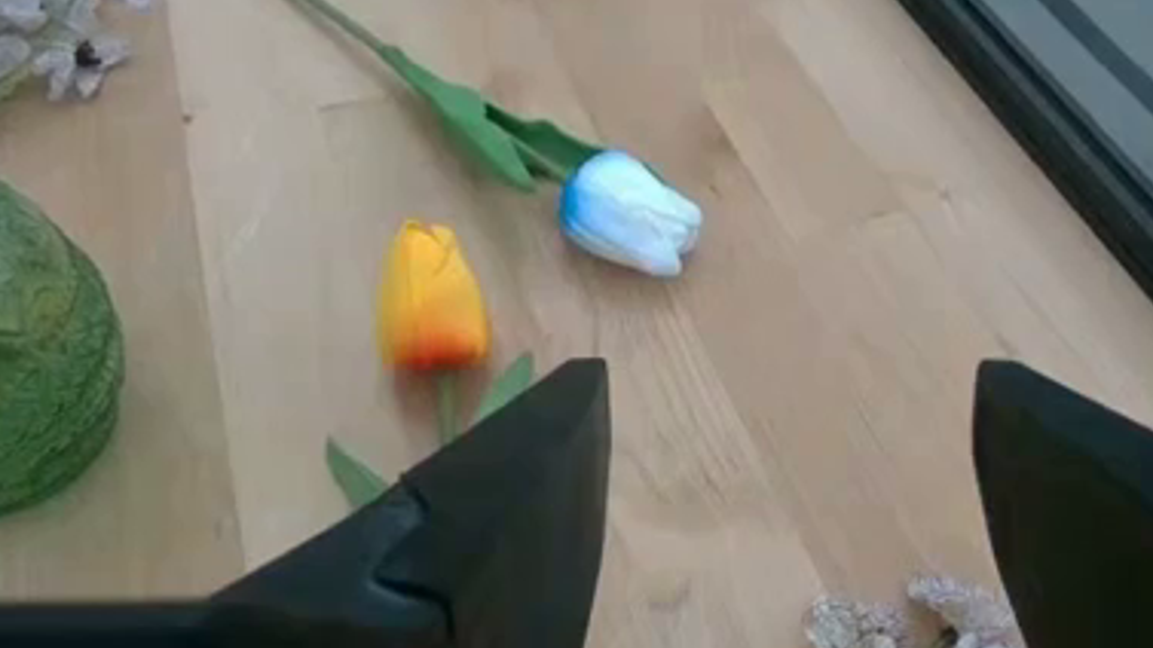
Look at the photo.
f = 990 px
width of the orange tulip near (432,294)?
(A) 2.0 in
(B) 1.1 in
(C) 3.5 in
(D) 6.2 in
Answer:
B
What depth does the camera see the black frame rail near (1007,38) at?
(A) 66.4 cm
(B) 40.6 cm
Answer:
B
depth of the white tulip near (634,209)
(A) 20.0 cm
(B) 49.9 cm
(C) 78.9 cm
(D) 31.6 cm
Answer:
D
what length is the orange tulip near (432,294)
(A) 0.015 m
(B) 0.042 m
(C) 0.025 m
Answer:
B
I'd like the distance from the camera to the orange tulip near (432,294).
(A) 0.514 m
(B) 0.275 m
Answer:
B
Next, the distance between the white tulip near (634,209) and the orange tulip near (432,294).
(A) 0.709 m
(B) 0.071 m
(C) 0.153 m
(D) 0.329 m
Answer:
B
